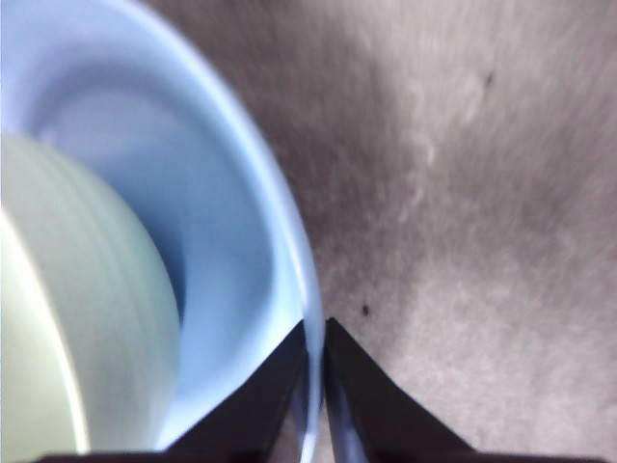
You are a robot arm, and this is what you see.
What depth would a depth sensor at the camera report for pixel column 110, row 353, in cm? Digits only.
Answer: 11.4
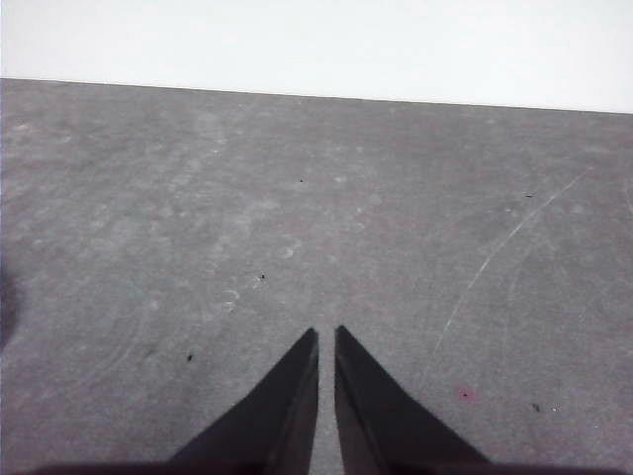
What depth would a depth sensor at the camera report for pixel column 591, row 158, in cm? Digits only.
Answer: 53.4
